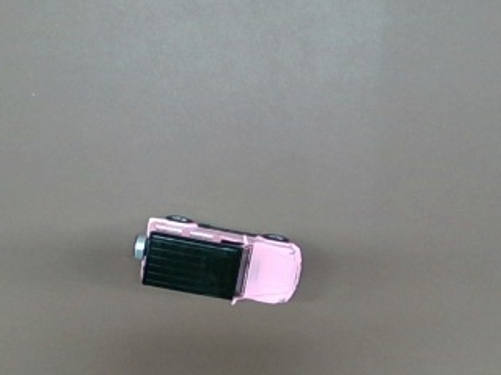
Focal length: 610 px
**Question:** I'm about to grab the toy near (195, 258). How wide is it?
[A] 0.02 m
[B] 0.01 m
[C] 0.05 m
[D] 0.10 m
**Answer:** [C] 0.05 m

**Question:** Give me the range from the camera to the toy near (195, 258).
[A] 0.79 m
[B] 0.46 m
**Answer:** [B] 0.46 m

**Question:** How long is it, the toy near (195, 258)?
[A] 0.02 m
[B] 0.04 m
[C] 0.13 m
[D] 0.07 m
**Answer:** [C] 0.13 m

